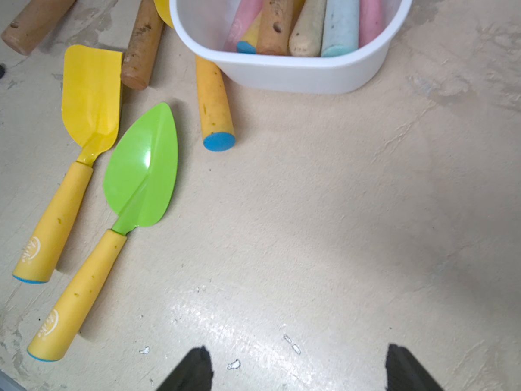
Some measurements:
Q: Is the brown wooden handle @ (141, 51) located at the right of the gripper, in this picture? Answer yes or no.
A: no
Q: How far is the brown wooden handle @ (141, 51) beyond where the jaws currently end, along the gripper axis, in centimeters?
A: approximately 21.9 centimeters
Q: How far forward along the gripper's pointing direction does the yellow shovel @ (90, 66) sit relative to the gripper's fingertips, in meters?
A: approximately 0.231 meters
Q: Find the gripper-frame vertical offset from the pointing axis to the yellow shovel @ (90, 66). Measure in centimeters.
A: up by 7.2 centimeters
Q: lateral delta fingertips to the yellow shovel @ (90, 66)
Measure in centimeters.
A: left by 19.5 centimeters
